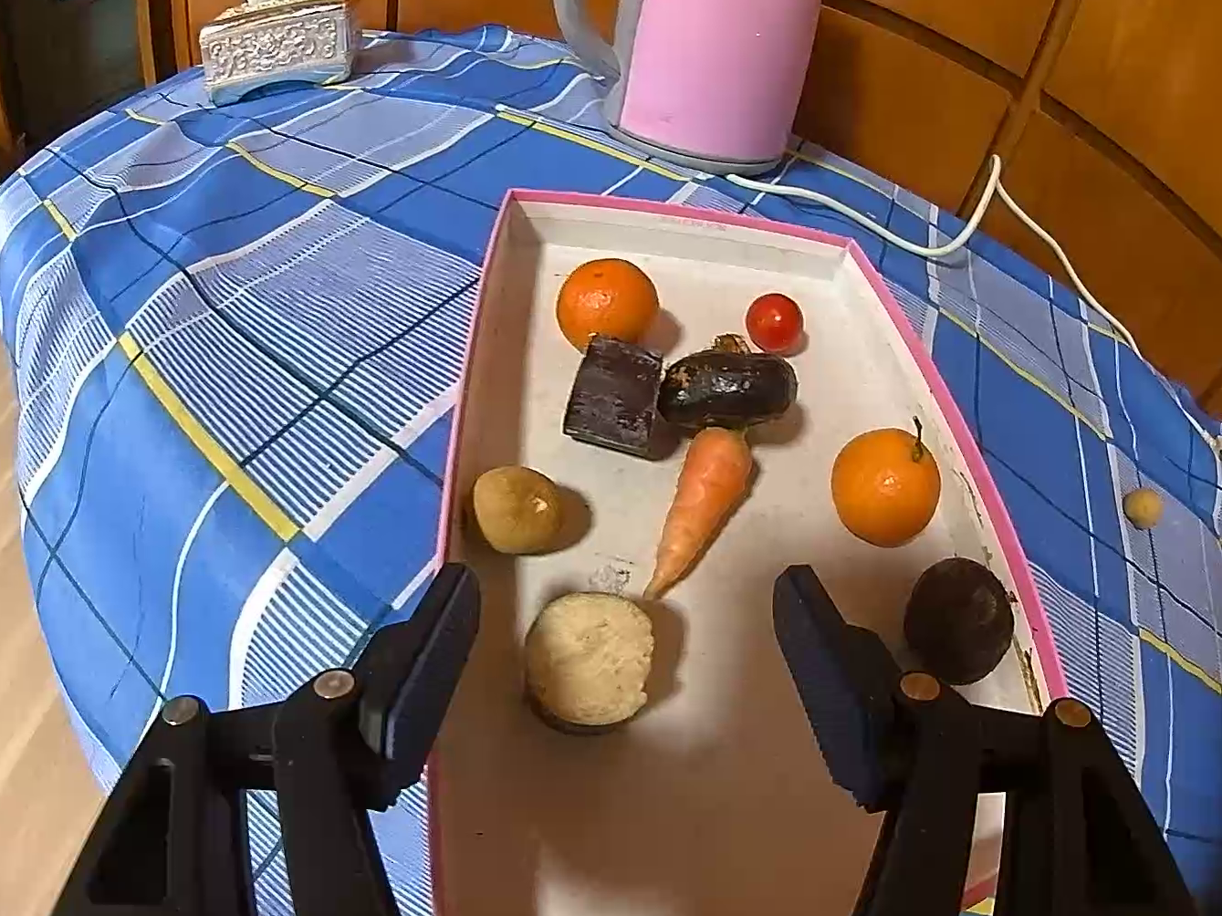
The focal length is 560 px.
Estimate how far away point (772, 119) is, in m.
0.34
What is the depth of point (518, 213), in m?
0.25
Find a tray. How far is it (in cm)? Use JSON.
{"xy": [686, 839], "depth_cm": 11.5}
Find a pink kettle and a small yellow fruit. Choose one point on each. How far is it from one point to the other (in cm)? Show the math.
Pink kettle: at (707, 57), depth ≈ 30.3 cm
Small yellow fruit: at (515, 502), depth ≈ 14.9 cm
Difference in the image plane ≈ 27.0 cm
Depth difference = 30.3 - 14.9 = 15.4 cm
Total distance = √(difference in the image plane² + depth difference²) = √(27.0² + 15.4²) = 31.1 cm
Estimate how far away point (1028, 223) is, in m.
0.37
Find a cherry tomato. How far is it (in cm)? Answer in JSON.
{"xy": [773, 320], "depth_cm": 23.0}
